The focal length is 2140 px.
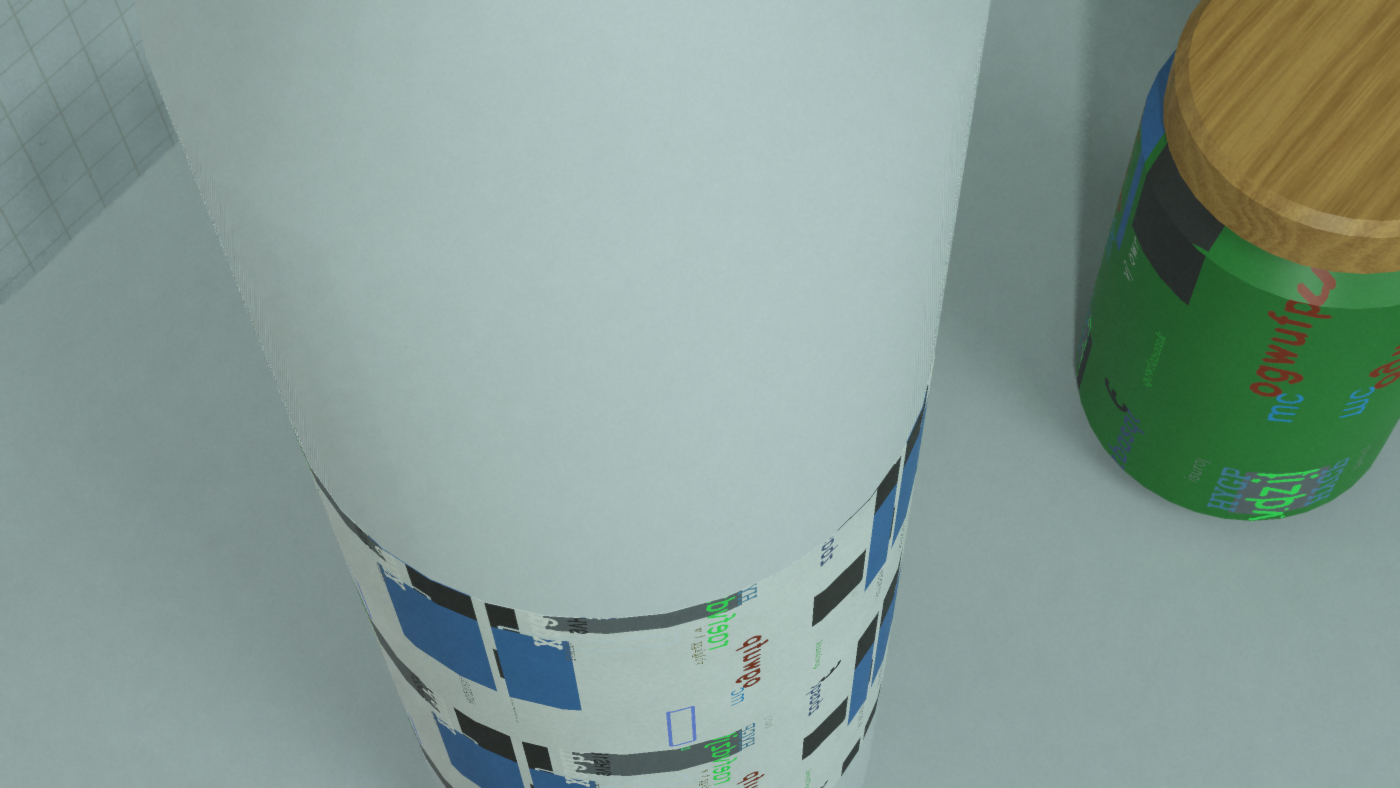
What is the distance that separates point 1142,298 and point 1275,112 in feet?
0.165

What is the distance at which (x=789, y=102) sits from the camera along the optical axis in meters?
0.194

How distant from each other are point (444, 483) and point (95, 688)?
0.708 ft

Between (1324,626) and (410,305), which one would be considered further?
(1324,626)

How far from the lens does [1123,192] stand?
39.7 centimetres

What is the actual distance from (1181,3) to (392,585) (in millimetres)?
295

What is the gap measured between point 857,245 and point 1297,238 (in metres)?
0.163

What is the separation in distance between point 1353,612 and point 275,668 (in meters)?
0.217

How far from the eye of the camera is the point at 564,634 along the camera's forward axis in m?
0.271

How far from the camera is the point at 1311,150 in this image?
0.352 metres

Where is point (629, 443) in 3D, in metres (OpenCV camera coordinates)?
(-0.007, 0.005, 0.225)

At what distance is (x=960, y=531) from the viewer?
44.1 centimetres

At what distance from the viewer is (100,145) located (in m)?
0.834

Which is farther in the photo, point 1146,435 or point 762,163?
point 1146,435

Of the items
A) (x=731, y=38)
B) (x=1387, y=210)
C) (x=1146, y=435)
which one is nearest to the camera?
(x=731, y=38)

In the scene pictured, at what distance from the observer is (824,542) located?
0.888 ft

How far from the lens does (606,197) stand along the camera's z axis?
0.193 m

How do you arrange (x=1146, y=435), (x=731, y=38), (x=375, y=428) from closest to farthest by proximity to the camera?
(x=731, y=38) < (x=375, y=428) < (x=1146, y=435)

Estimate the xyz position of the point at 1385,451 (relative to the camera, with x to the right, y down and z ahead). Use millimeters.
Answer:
(143, 12, 448)

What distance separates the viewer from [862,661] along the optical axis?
33.2 centimetres

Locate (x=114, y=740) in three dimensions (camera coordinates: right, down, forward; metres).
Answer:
(-0.116, 0.068, 0.423)

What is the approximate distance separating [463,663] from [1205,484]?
0.188 m

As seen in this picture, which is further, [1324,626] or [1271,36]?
[1324,626]
